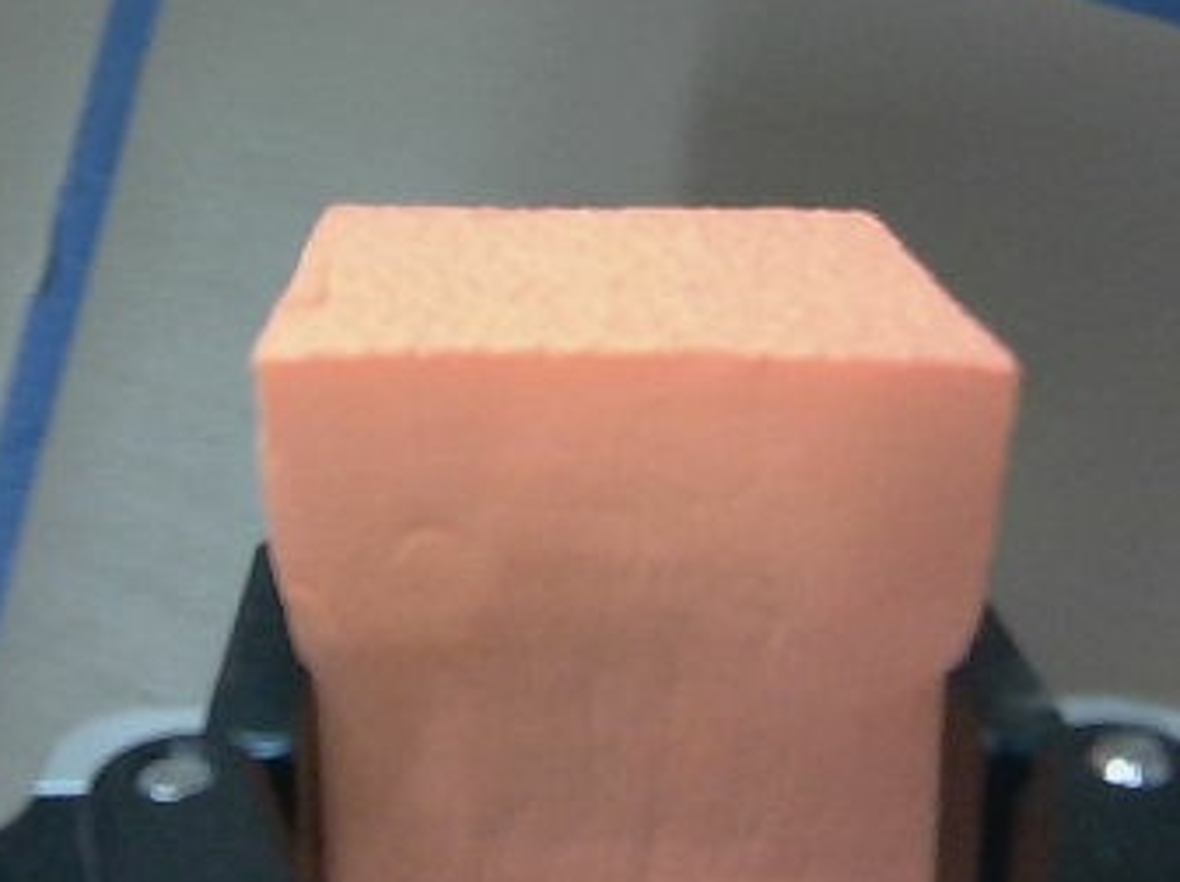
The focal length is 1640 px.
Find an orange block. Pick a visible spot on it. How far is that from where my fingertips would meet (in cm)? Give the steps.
Where the fingertips would meet: at (605, 633), depth ≈ 15.9 cm
Orange block: at (635, 488), depth ≈ 12.5 cm
Ahead = object depth − fingertip depth = 12.5 − 15.9 = -3.4 cm
Right of the fingertips ≈ 0.0 cm
Down from the fingertips ≈ -1.9 cm
Total distance = √(ahead² + right² + down²) = √((-3.4)² + 0.0² + (-1.9)²) = 3.9 cm
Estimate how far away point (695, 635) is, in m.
0.126
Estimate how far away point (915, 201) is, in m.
0.298
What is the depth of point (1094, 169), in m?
0.294
